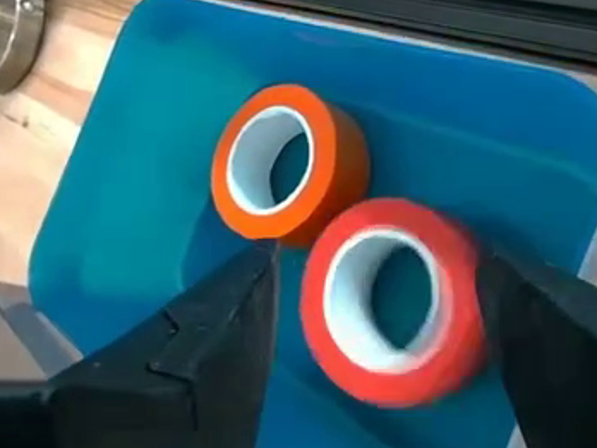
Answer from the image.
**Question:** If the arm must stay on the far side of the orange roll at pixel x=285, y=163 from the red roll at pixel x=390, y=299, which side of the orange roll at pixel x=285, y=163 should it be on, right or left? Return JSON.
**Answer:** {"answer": "left"}

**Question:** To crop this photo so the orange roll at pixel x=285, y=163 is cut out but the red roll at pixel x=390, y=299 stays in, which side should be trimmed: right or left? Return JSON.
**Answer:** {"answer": "left"}

